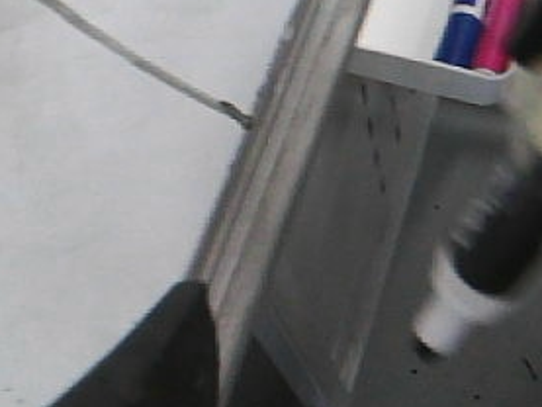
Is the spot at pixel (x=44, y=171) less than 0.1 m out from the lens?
no
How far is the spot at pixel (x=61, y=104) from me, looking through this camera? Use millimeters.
approx. 234 mm
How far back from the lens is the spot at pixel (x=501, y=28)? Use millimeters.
approx. 415 mm
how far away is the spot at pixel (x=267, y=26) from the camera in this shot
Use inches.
approx. 10 in
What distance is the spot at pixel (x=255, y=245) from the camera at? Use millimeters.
approx. 238 mm
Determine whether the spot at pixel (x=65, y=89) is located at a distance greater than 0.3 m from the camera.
no
